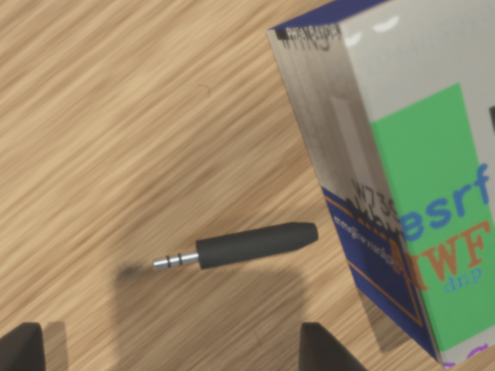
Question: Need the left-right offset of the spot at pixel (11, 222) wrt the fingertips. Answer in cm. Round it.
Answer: 5 cm left

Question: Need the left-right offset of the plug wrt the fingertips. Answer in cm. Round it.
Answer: 2 cm right

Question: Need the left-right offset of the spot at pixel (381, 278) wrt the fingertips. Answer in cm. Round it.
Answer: 6 cm right

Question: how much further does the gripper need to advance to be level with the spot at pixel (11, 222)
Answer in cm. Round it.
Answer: Roughly 2 cm

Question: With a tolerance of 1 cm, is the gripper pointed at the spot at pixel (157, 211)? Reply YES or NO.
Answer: NO

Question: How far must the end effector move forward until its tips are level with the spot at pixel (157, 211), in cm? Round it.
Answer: Roughly 3 cm

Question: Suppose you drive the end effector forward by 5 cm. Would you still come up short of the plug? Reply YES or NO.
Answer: NO

